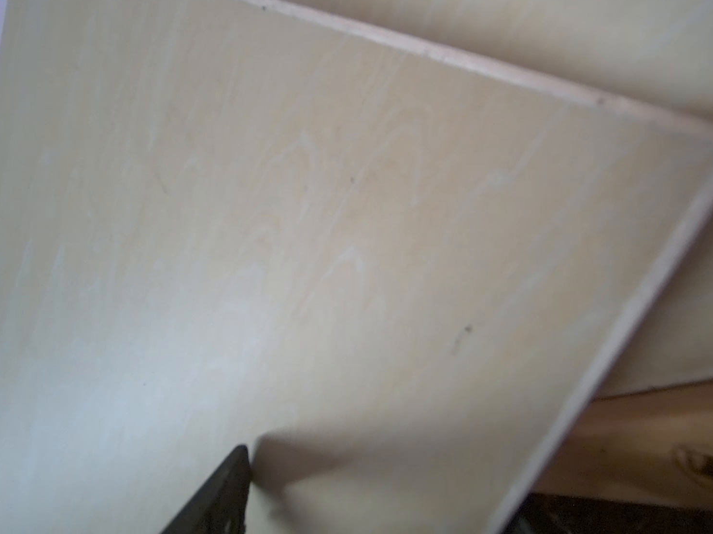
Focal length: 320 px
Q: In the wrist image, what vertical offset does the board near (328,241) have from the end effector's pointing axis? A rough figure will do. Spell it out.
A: Up two inches.
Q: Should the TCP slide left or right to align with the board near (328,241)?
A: Left.
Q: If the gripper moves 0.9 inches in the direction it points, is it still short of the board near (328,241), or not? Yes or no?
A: No.
